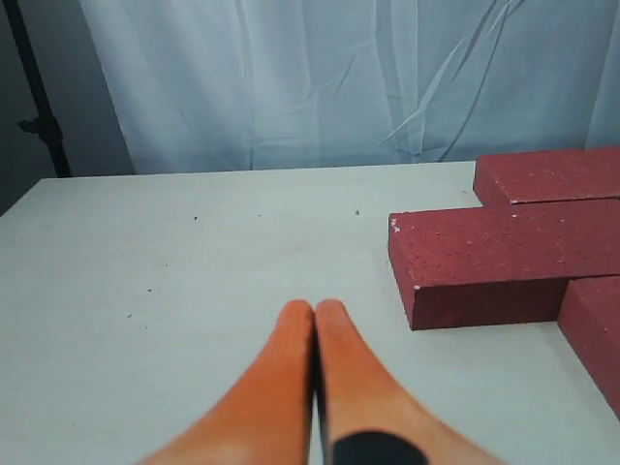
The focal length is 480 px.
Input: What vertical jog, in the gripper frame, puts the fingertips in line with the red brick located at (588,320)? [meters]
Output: 0.137 m down.
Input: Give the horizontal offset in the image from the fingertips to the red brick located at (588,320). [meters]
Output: 0.214 m right.
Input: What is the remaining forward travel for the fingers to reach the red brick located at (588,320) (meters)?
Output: 0.217 m.
